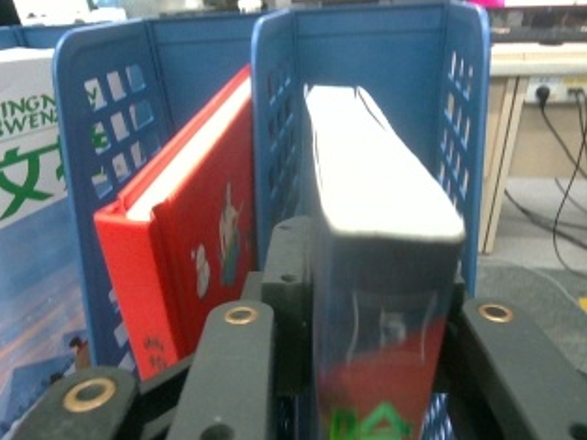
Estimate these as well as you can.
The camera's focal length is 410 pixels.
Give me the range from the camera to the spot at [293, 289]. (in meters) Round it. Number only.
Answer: 0.08
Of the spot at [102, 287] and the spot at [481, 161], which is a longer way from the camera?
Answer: spot at [102, 287]
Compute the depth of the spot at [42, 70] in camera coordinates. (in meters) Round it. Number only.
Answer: 0.20
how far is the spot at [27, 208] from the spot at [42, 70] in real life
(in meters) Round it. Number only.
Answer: 0.07
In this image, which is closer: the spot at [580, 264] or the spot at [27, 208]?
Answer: spot at [27, 208]
